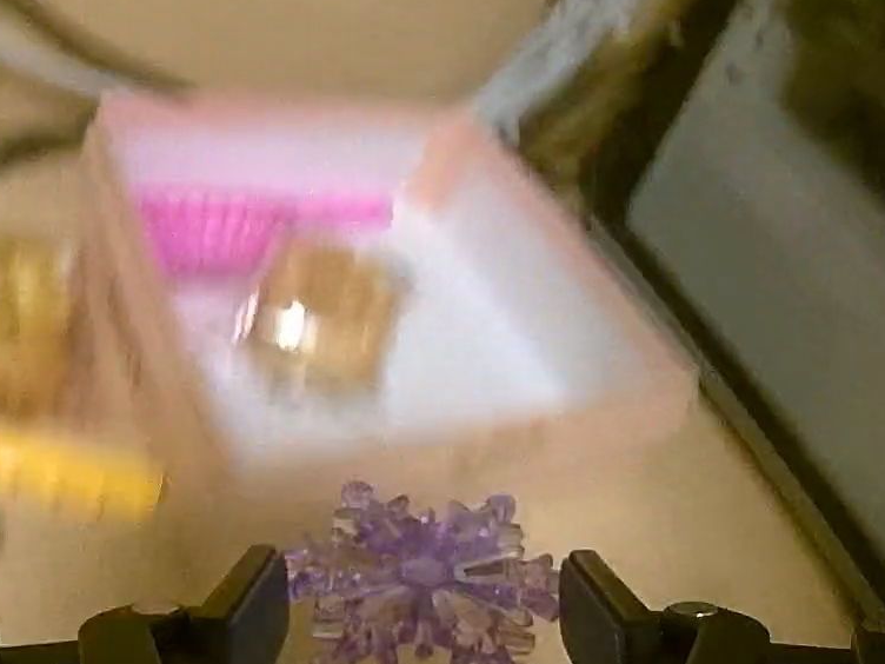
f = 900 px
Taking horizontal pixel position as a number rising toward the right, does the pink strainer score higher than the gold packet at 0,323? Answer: Yes
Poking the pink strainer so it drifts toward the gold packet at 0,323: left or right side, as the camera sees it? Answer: Right
